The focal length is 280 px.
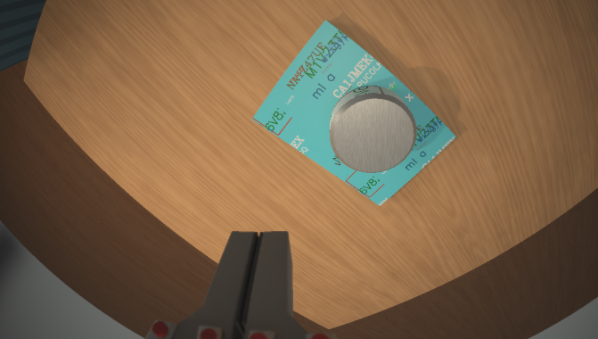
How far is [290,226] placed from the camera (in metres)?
0.392

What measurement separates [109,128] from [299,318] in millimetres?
2280

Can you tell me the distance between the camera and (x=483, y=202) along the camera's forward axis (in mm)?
333

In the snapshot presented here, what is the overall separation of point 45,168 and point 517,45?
2.674 m

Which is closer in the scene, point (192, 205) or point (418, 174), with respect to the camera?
point (418, 174)

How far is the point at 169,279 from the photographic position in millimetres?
2064

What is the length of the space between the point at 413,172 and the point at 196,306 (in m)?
2.590

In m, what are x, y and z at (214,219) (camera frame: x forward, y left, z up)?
(0.402, 0.129, -0.074)

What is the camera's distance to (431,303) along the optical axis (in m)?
1.890

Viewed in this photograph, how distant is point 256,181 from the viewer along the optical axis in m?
0.356

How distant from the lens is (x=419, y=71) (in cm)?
25.8

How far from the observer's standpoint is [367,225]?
14.81 inches

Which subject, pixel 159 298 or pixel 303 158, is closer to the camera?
pixel 303 158

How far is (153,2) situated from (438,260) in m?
0.546

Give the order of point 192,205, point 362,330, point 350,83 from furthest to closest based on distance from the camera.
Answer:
point 362,330 > point 192,205 > point 350,83

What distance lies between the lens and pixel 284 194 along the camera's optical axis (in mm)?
362

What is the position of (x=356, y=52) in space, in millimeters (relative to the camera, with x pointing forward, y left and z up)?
(244, -52, 113)

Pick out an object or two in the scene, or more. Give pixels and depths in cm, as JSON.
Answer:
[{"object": "book", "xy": [316, 100], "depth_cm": 27.5}, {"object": "can", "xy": [372, 129], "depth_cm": 24.8}]
